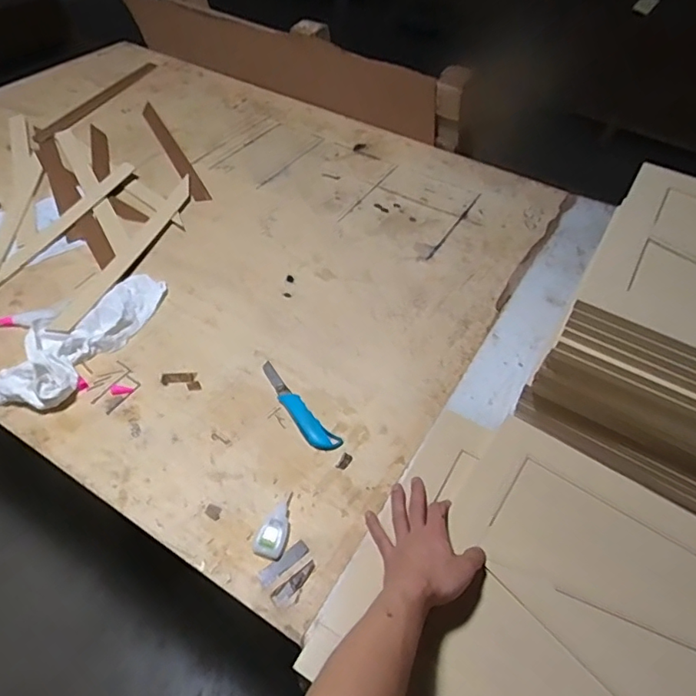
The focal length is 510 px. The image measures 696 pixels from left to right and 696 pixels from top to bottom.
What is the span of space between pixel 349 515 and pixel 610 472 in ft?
1.177

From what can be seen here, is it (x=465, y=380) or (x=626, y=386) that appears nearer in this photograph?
(x=626, y=386)

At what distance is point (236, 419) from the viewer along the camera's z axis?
851 millimetres

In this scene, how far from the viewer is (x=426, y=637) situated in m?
0.548

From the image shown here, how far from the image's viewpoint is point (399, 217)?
4.054 ft

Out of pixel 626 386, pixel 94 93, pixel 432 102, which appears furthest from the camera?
pixel 94 93

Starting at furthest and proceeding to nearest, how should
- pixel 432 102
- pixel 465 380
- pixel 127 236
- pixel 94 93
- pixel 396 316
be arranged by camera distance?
pixel 94 93 > pixel 432 102 > pixel 127 236 > pixel 396 316 > pixel 465 380

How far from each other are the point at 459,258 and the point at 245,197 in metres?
0.528

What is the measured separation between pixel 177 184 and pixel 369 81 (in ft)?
1.947

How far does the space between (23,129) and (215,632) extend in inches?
57.17

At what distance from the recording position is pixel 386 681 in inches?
15.87

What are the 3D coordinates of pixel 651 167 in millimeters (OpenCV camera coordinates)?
(465, -277, 787)

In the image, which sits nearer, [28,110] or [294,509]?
[294,509]

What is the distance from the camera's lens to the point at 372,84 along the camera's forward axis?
1403mm

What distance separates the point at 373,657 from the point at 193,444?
0.491 metres

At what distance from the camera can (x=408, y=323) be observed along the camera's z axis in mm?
998

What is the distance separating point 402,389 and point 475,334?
19.4 centimetres

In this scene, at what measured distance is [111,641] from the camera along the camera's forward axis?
1339 mm

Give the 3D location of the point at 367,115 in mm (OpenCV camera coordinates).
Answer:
(56, -668, 1478)

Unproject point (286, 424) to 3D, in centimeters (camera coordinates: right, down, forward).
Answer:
(-10.2, 12.6, 84.5)

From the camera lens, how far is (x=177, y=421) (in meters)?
0.840

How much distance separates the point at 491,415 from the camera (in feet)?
2.818

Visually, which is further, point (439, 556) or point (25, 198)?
point (25, 198)
